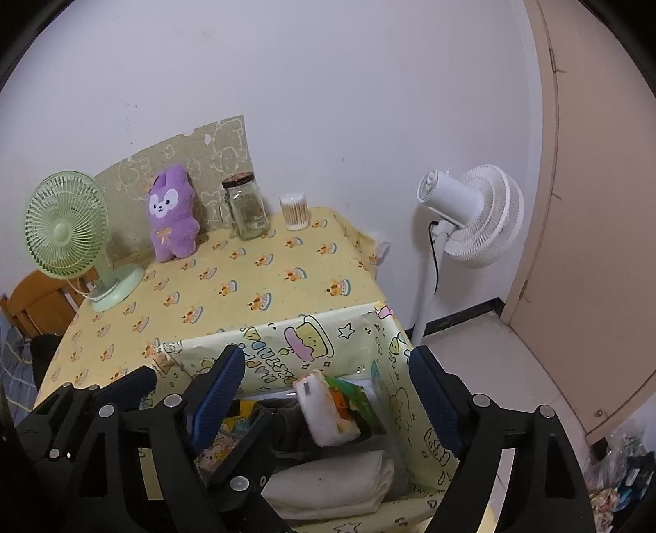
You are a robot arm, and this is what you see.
I need to know which of the purple plush rabbit located at x=172, y=213 and the yellow cartoon-print box located at x=312, y=340 is farther from the camera.
The purple plush rabbit.
Depth reading at the tissue pack located at x=332, y=406 in cm?
Around 14.8 centimetres.
Which is farther from the spot the photo was taken from, the spot at x=456, y=351 or the spot at x=320, y=437?
The spot at x=456, y=351.
Could you estimate how far the spot at x=283, y=288 is from the camera in cm?
Around 37.7 centimetres.
What's the distance to the white standing fan located at x=472, y=213 from the camera position in cm?
Around 52.4 centimetres.
depth of the spot at x=215, y=148
(in cm)
Around 49.8 centimetres.
Compute the depth of the folded white cloth located at x=328, y=484 in camera coordinates. (in cm)
Around 11.1 centimetres.
Looking at this photo, would you say the spot at x=488, y=217 is nearer to the camera than the spot at x=363, y=300?
No.
